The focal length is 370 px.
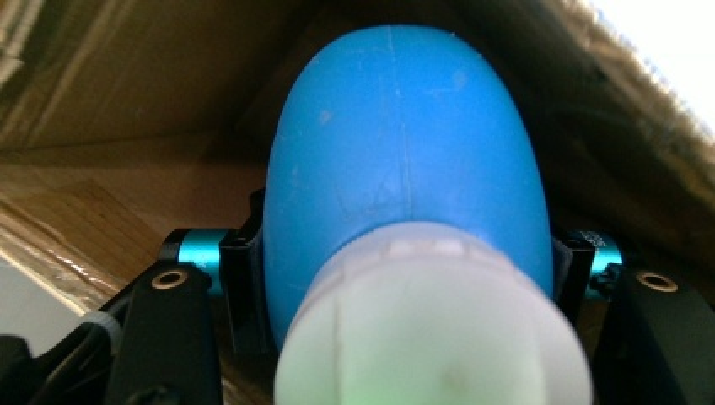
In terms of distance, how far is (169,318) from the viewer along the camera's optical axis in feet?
0.242

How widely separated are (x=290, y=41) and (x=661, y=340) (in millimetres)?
201

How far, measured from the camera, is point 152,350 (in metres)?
0.066

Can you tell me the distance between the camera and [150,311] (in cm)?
7.5

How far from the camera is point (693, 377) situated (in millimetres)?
61

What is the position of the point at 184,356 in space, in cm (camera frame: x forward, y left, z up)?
(6.5, 3.1, -2.7)

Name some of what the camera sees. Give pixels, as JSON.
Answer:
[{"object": "blue bulb", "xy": [405, 159]}]

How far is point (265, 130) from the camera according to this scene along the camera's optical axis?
0.749ft

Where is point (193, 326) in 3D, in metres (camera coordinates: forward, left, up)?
(0.072, 0.033, -0.025)

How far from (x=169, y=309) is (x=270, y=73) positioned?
0.550ft

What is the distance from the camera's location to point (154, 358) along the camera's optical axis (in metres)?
0.064

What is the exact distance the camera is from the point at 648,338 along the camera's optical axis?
0.070 metres

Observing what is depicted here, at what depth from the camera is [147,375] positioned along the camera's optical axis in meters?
0.060
